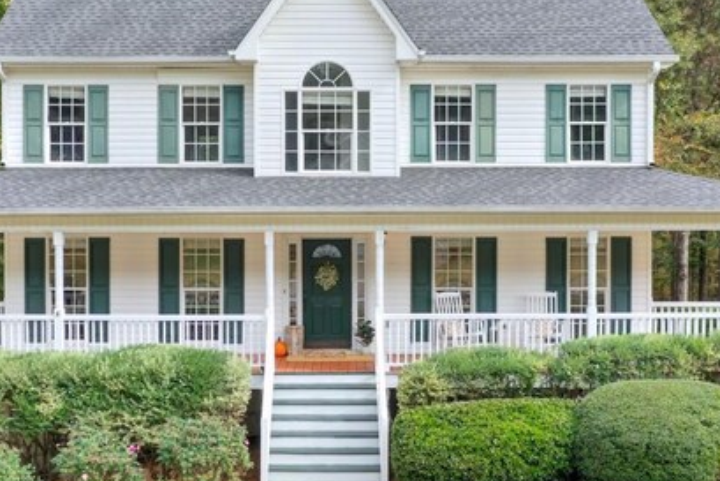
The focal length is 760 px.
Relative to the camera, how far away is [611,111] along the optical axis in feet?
49.7

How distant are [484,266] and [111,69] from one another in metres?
8.27

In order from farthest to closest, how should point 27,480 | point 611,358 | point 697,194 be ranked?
point 697,194 → point 611,358 → point 27,480

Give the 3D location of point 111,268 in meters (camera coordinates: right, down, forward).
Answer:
(-4.74, 0.54, 14.28)

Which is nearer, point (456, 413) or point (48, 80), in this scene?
point (456, 413)

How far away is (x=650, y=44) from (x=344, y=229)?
7273 millimetres

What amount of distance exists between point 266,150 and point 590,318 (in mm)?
6551

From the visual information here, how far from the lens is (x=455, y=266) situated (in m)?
14.6

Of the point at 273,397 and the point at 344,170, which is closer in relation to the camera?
the point at 273,397

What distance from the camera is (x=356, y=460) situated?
10.8 metres

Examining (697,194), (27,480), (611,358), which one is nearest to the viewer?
(27,480)

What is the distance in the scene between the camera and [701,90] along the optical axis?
83.0 ft

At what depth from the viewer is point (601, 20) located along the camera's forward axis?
51.2ft

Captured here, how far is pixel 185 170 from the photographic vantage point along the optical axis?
14702 mm

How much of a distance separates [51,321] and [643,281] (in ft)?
35.9

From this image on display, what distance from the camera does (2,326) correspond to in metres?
13.0

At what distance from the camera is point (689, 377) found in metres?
11.2

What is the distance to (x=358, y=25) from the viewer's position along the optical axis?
1419 centimetres

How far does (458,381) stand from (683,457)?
3059 millimetres

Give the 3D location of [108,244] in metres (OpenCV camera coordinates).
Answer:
(-4.78, 0.07, 14.19)

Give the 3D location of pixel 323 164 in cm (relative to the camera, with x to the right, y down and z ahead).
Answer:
(-72, -146, 1452)

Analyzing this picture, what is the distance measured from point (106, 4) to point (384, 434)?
11.0 meters

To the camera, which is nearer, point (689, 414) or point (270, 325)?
point (689, 414)
